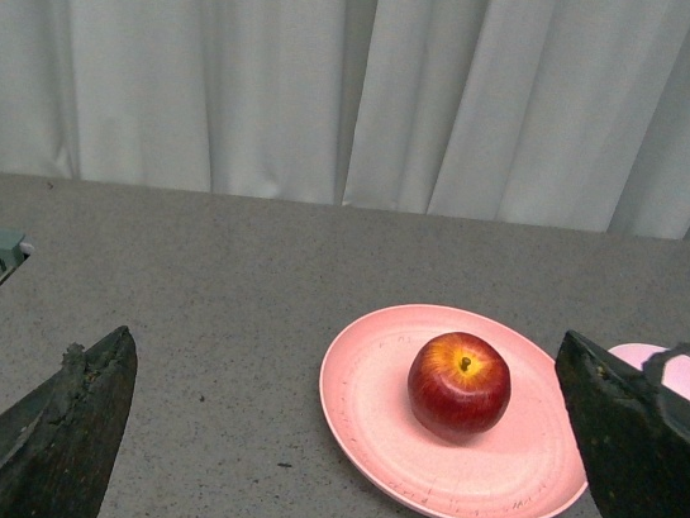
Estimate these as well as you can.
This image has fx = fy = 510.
pre-approach end effector alignment for the apple (centimeters): right by 11.4 / down by 20.5
fingertip move to the plate at pixel (517, 474) (centimeters): right by 16.4 / down by 27.9 / forward by 17.4
